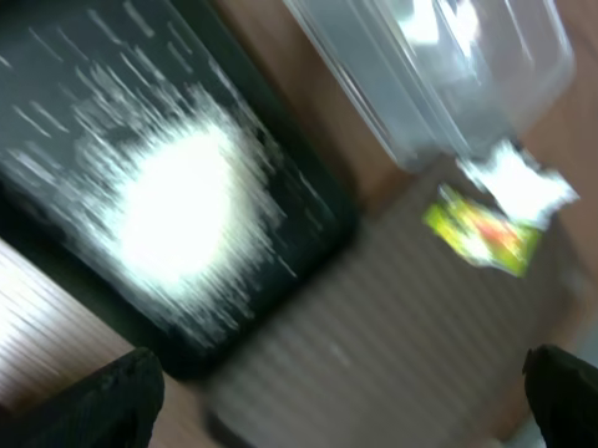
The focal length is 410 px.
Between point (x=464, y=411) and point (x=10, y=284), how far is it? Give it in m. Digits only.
0.462
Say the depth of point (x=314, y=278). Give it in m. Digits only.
0.361
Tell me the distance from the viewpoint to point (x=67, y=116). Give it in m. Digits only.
0.282
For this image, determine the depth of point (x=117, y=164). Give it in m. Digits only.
0.296
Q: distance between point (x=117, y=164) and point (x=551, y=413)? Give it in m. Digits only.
0.293
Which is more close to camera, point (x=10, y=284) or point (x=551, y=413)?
point (x=551, y=413)
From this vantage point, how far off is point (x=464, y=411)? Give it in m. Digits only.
0.460
